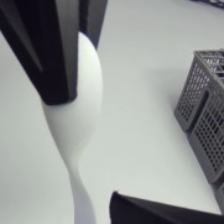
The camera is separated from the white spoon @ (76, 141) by 9.1 cm.
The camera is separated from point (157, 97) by 49.7 cm.
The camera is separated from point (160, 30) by 71.1 cm.
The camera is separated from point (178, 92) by 52.0 cm.
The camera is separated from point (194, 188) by 36.6 cm.
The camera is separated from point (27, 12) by 7.2 cm.
